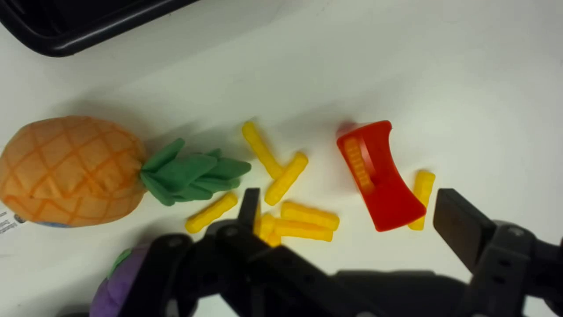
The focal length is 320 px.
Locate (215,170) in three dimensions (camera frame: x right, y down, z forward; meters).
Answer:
(-0.053, 0.008, 0.250)

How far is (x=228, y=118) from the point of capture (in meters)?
0.281

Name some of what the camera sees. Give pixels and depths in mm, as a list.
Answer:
- purple plush vegetable (118, 281): 252 mm
- red carton (395, 193): 235 mm
- lone yellow stick (423, 189): 281 mm
- plush pineapple (71, 170): 213 mm

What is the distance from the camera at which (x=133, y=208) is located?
25.6cm

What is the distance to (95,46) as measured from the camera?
0.270 meters

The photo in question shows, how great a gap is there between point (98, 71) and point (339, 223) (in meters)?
0.250

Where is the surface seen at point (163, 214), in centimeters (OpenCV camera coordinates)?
(-11.0, 5.1, 29.8)

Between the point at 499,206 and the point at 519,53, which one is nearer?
the point at 519,53

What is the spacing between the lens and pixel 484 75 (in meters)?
0.272

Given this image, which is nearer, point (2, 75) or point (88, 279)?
point (2, 75)

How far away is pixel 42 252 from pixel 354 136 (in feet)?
1.013

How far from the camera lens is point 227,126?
28.2 centimetres

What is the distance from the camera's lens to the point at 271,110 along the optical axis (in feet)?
0.915

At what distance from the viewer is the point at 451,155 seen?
0.939ft

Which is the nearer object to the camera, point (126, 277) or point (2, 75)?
point (126, 277)

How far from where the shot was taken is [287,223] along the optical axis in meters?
0.290

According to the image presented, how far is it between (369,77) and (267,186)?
0.129 metres

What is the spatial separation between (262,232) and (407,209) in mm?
125
